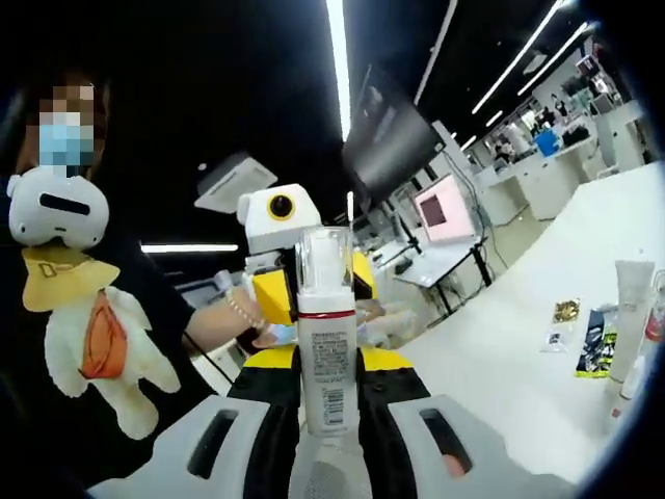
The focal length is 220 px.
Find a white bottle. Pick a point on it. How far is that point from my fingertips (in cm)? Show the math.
Where the fingertips would meet: at (347, 340), depth: about 12.8 cm
White bottle: at (326, 300), depth: about 9.8 cm
Ahead = object depth - fingertip depth = 9.8 - 12.8 = -3.0 cm
Right of the fingertips: about -1.2 cm
Down from the fingertips: about -3.3 cm
Straight-line distance = sqrt(ahead^2 + right^2 + down^2) = sqrt((-3.0)^2 + (-1.2)^2 + (-3.3)^2) = 4.6 cm
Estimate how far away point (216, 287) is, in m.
5.679
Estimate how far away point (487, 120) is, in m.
3.694
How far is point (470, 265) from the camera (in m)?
1.931
